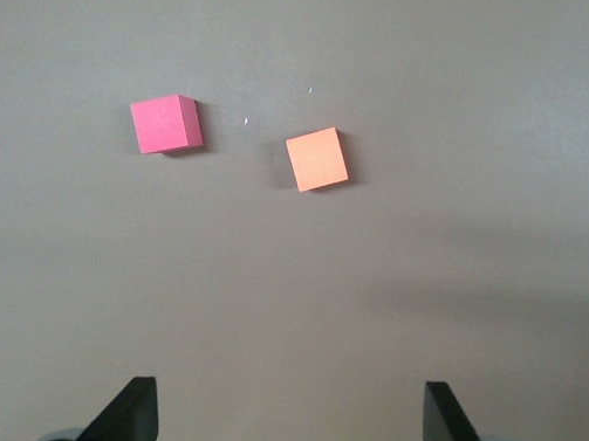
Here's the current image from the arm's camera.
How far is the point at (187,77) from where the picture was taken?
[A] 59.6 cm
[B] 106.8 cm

A

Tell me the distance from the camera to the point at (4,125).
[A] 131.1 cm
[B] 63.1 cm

B

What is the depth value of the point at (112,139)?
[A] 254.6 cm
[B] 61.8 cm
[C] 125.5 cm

B

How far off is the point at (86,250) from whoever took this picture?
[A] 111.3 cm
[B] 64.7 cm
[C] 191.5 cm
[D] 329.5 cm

B

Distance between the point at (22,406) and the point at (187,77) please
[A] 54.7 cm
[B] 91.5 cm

A

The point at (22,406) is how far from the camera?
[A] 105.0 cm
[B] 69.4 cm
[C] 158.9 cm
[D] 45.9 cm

B

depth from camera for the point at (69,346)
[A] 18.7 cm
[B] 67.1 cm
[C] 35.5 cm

B

